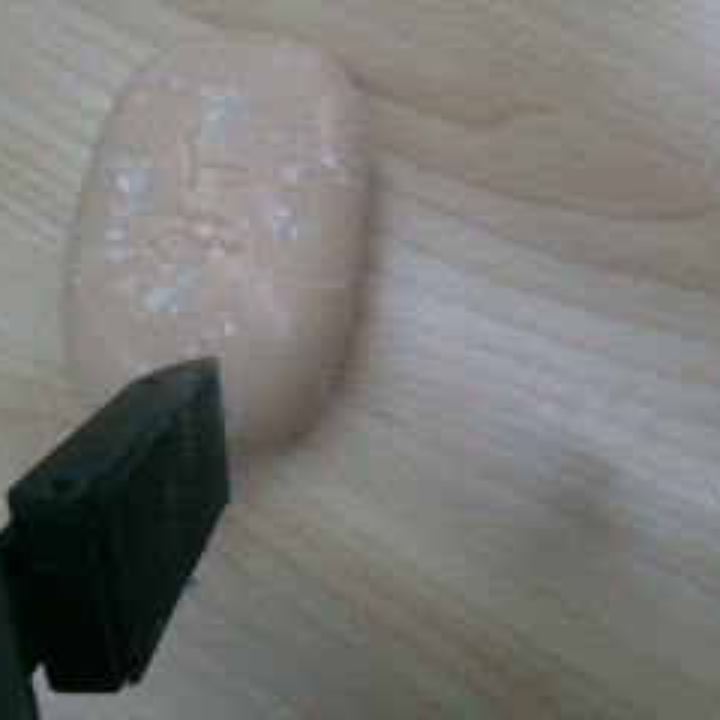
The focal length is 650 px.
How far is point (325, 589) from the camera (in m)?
0.130
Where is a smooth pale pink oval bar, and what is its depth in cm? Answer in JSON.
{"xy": [214, 262], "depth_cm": 11.8}
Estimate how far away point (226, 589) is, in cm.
13.0
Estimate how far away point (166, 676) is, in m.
0.126
